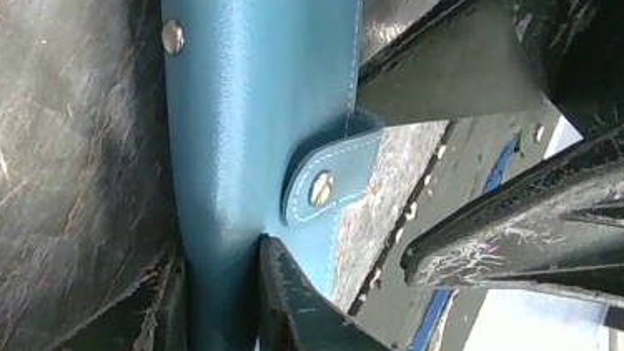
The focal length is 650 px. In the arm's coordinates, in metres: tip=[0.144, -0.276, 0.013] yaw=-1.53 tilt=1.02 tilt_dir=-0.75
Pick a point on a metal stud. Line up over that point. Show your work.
Metal stud: pixel (173, 37)
Where the gripper would land: (187, 244)
Gap right in the picture ≈ -0.019 m
Gap up in the picture ≈ 0.049 m
Picture right, in the arm's axes = (cos(yaw), sin(yaw)) = (cos(-1.53), sin(-1.53)) = (0.041, -0.999)
Picture up, in the arm's axes = (-sin(yaw), cos(yaw)) = (0.999, 0.041)
Move = gap right · picture right + gap up · picture up = -0.019 · (0.041, -0.999) + 0.049 · (0.999, 0.041) = (0.048, 0.021) m
Target = tip + move = (0.144, -0.276) + (0.048, 0.021) = (0.192, -0.255) m
Distance to move = √(0.048² + 0.021²) = 0.052 m
Lined up to begin with (within 0.02 m)? 0.052 ≥ 0.02, so no
